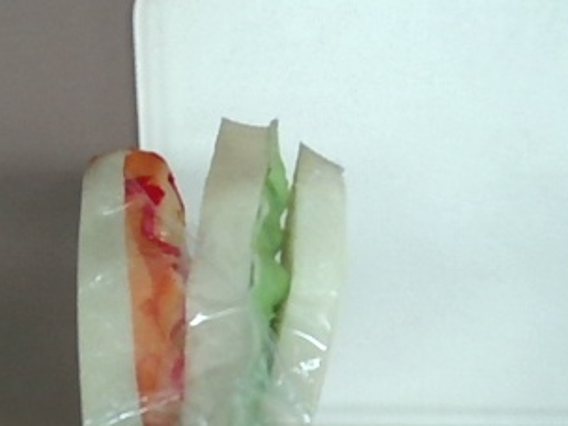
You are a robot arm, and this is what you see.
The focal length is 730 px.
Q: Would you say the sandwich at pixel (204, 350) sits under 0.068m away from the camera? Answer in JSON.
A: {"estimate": false}
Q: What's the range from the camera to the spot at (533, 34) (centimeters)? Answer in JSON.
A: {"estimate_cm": 37.2}
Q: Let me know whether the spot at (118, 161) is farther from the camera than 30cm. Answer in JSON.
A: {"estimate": false}
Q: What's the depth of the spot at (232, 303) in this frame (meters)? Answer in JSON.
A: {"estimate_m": 0.139}
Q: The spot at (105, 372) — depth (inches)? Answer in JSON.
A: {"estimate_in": 5.1}
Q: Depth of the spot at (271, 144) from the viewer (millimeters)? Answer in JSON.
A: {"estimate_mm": 172}
